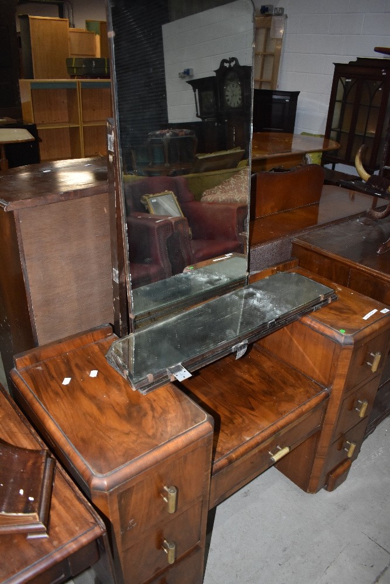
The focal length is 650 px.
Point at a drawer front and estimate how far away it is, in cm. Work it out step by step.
Pixel: (263, 456)
Opposite edges: (209, 502), (326, 403)
Size in the image = sqrt((326 - 209)**2 + (502 - 403)**2) = 153 px
Physical size ~ 44.0 cm
Distance = focal length * physical size / size in the image = 650 * 44.0 / 153 = 186.9 cm
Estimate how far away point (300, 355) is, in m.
2.032
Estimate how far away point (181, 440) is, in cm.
154.3
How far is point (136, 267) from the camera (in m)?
1.765
